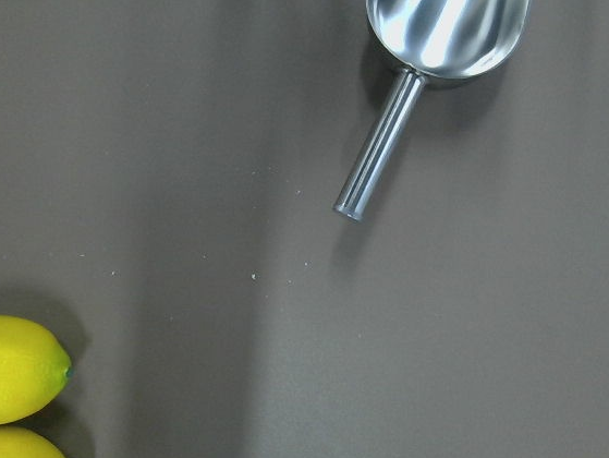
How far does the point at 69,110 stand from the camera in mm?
353

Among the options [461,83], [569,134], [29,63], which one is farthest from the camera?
[29,63]

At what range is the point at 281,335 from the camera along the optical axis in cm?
34.9

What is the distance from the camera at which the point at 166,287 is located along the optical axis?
0.352m

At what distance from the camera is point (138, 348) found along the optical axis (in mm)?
355

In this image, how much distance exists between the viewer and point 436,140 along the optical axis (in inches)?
13.31

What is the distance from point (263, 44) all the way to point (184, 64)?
56mm

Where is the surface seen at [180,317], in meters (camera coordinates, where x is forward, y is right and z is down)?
(0.352, -0.086, 0.061)

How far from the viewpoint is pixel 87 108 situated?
352 mm

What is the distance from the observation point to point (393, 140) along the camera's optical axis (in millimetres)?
291

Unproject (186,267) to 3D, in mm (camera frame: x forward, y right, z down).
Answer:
(351, -81, 27)

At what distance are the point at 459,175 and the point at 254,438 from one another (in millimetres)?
230

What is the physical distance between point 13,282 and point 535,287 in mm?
360

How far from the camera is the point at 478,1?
30.8 centimetres

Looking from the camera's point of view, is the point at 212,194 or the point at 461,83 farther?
the point at 212,194

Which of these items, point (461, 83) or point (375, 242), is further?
point (375, 242)

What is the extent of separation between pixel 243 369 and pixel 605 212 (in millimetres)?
268

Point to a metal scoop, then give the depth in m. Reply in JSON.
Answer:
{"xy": [446, 20], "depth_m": 0.313}
